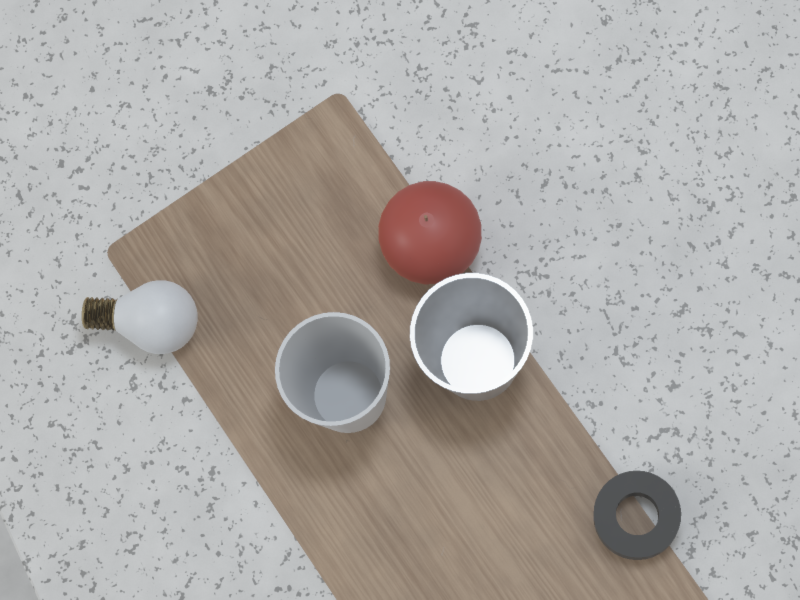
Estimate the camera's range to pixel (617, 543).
Estimated at 1.49 m.
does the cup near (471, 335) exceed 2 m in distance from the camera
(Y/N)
N
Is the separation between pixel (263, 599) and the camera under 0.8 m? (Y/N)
N
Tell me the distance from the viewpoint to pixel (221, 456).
Roughly 1.55 m from the viewpoint.
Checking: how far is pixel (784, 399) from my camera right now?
Roughly 1.52 m from the viewpoint.
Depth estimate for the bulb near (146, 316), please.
Somewhere near 1.52 m.
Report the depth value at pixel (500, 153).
It's about 1.59 m away.
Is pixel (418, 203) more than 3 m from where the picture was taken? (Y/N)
N
